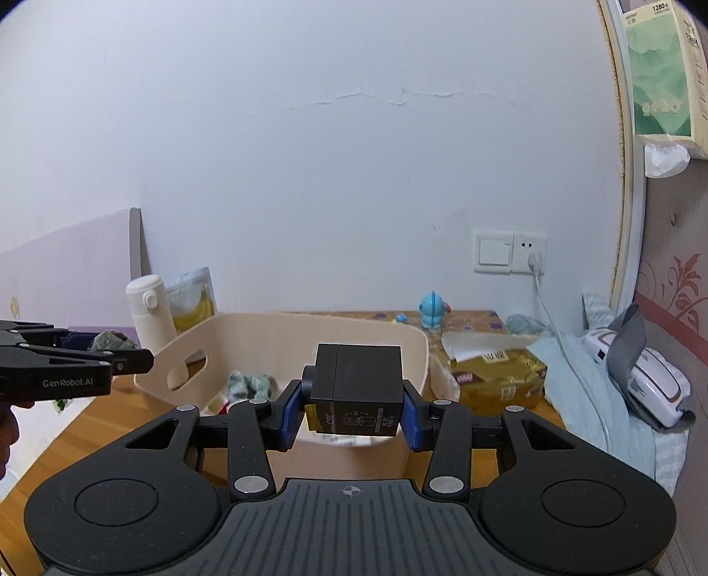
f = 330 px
I'd like to know the width of the black box. I need it in metres. Tell me briefly. -> Maybe 0.03 meters.
I need to know which of the black box and the gold tissue pack is farther from the camera. Answer in a sentence. -> The gold tissue pack is the more distant one.
what is distance between the gold tissue pack located at [496, 377] and the black box located at [357, 388]
I need it in metres. Tell me briefly. -> approx 0.30 meters
